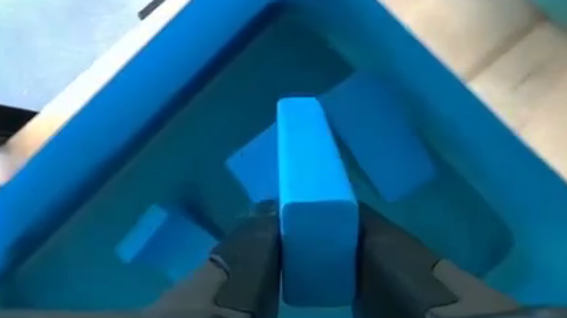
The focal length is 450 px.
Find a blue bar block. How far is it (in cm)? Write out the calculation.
Position in the image: (167, 243)
Edge pixels: (152, 265), (188, 218)
Size in the image = √((188 − 152)² + (265 − 218)²) = 59 px
True size ≈ 2.9 cm
Distance from the camera = focal length × true size ÷ size in the image = 450 × 2.9 ÷ 59 = 22.1 cm
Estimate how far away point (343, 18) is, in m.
0.21
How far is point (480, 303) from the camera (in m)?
0.06
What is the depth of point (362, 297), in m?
0.09
